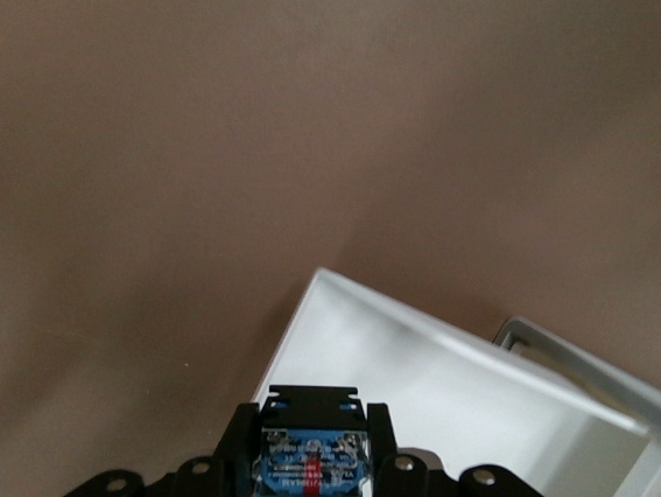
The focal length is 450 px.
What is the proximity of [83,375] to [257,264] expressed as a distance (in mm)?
149

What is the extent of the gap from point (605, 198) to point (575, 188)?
29 mm

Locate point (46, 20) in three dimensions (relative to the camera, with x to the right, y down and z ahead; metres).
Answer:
(-0.171, -0.137, 0.278)

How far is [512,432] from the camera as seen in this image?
283mm

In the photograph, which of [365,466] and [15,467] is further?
[15,467]

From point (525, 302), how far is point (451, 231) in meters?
0.088

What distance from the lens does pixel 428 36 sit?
12.09 inches

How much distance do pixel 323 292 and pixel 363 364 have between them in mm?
52

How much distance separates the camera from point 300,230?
12.71 inches

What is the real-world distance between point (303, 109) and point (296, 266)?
109 mm

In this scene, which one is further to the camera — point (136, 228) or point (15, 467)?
point (15, 467)

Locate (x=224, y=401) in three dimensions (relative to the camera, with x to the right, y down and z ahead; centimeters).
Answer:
(-8.1, 11.7, 34.2)

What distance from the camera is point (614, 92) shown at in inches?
13.01

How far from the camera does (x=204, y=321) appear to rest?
1.075ft

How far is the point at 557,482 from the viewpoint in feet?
0.937

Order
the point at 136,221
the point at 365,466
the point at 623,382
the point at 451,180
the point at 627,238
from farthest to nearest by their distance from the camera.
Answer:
the point at 627,238
the point at 451,180
the point at 136,221
the point at 623,382
the point at 365,466

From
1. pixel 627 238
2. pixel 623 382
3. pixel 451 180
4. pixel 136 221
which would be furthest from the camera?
pixel 627 238

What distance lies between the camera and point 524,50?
1.038ft

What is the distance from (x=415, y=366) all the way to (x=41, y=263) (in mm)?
257

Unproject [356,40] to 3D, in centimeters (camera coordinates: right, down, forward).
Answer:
(1.7, -13.8, 30.2)

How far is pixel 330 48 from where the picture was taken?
0.301 metres

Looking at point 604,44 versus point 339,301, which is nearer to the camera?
point 339,301

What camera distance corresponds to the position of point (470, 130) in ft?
1.061
